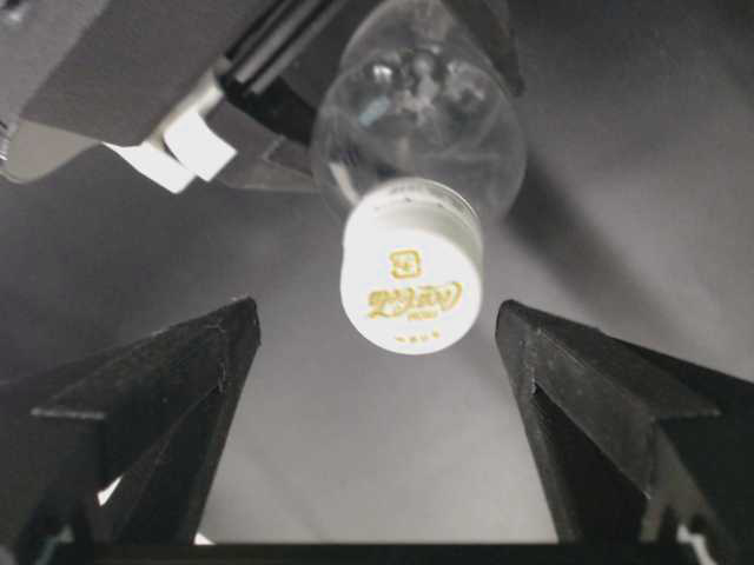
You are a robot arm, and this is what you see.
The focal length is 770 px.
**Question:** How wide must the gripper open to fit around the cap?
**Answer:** About 2.9 centimetres

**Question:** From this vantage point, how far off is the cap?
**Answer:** About 16.1 centimetres

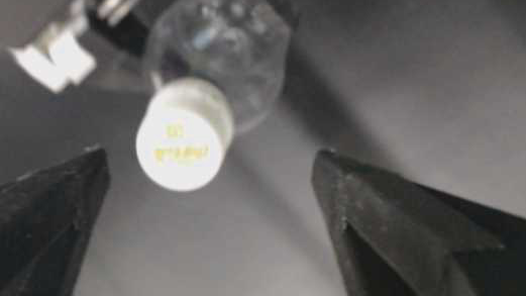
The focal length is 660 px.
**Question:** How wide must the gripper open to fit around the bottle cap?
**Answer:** About 3.1 centimetres

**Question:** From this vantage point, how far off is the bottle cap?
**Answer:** About 22.6 centimetres

